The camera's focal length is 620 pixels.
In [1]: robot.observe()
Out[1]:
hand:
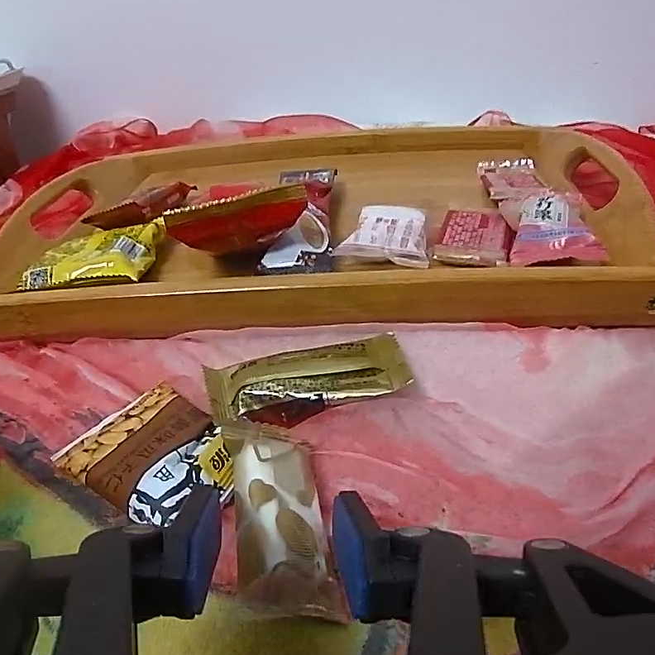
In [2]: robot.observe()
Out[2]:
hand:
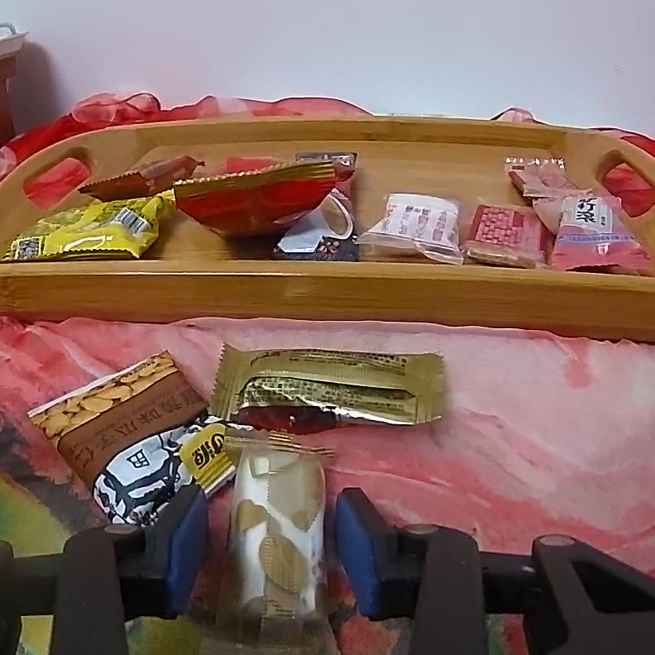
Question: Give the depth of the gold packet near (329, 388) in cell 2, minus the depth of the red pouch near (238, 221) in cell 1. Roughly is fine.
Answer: -7 cm

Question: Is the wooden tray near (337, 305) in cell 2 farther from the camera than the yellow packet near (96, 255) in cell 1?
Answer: No

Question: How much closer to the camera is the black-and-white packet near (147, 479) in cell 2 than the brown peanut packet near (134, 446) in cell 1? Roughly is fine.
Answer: 5 cm

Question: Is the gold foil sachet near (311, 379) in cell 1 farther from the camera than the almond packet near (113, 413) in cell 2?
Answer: Yes

